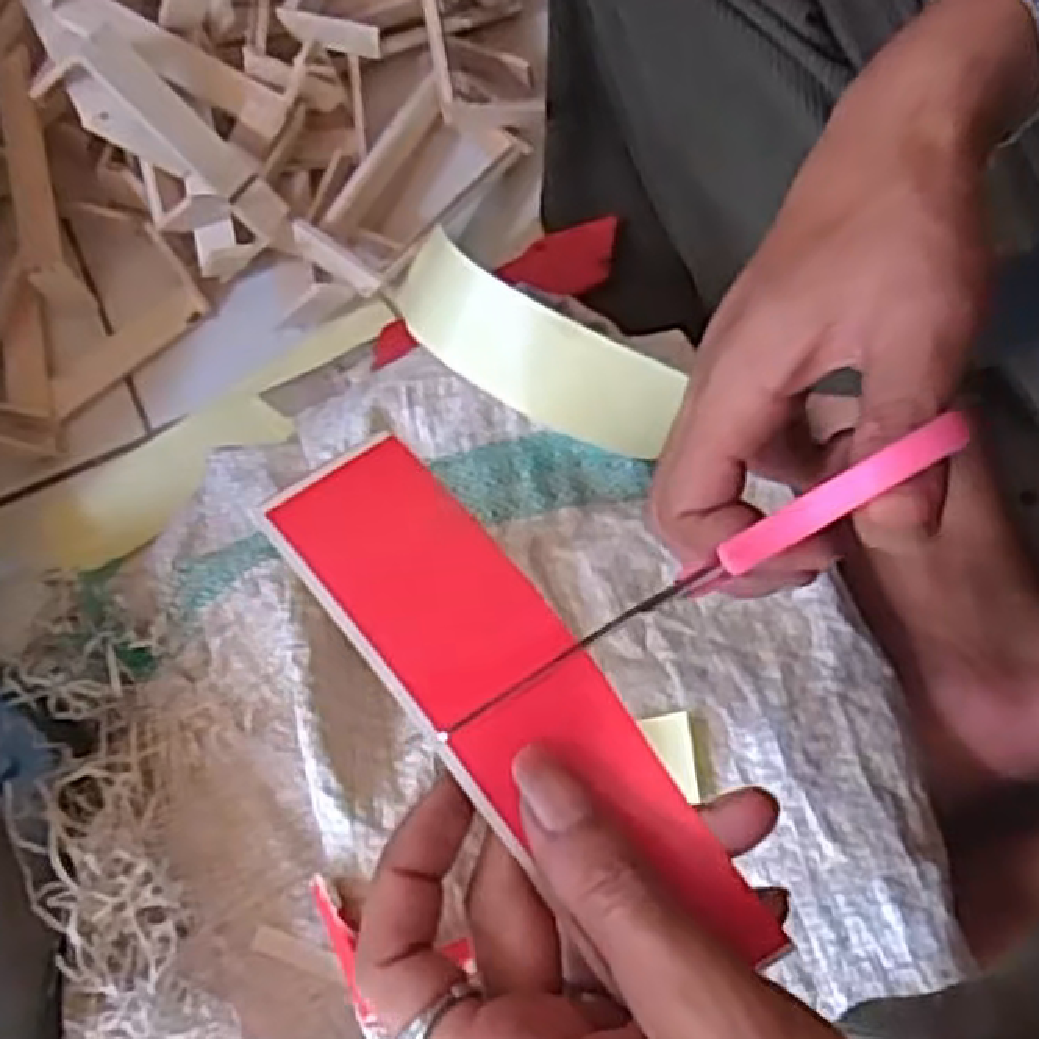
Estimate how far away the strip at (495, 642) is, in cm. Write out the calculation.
Edge pixels: (355, 452), (753, 966)
Real size ≈ 15.5 cm
Apparent size = √((753 − 355)² + (966 − 452)²) = 650 px
Focal length ≈ 1210 px
Depth = focal length × real size ÷ apparent size = 1210 × 15.5 ÷ 650 = 28.9 cm
